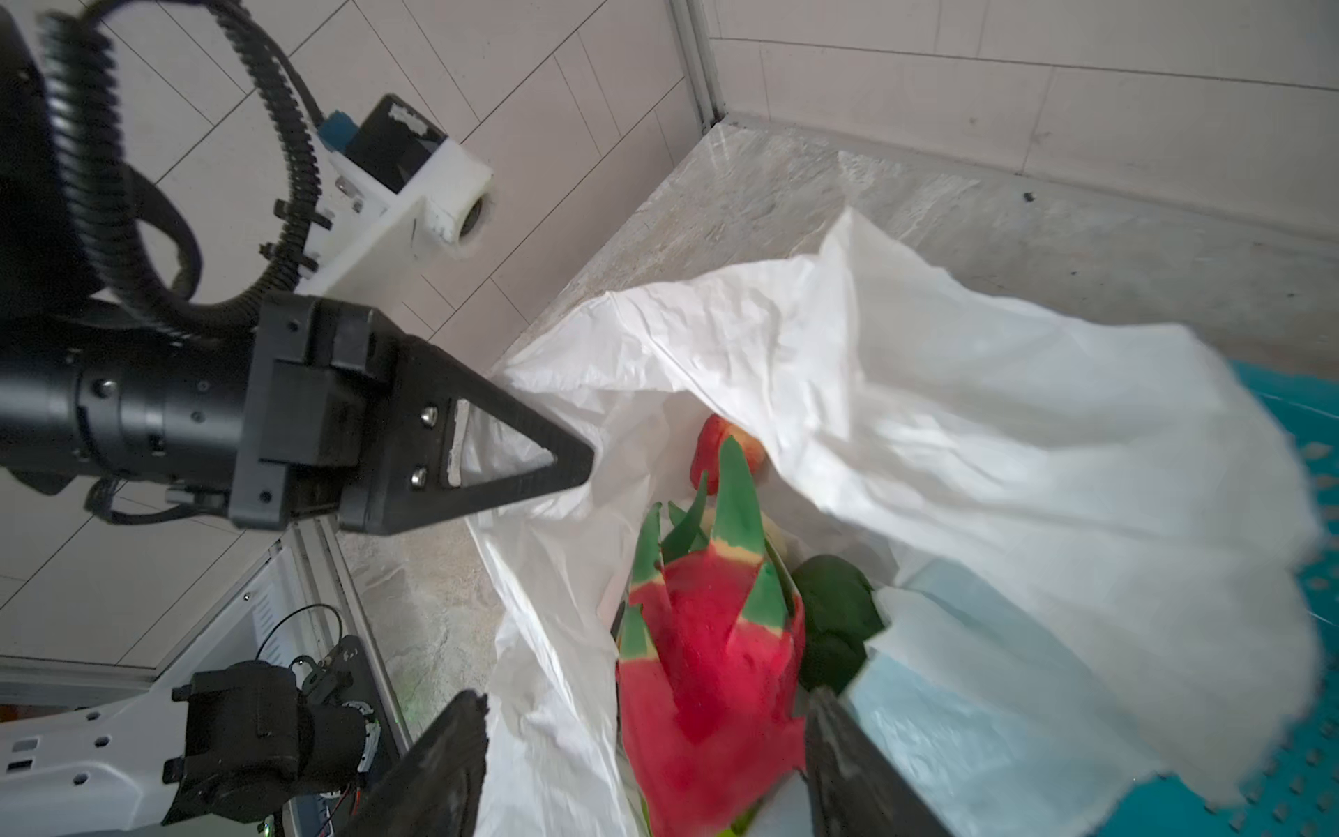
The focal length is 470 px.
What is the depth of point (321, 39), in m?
0.43
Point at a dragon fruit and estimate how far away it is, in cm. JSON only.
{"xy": [713, 620], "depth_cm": 21.3}
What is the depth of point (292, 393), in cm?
13.6
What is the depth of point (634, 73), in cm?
61.1
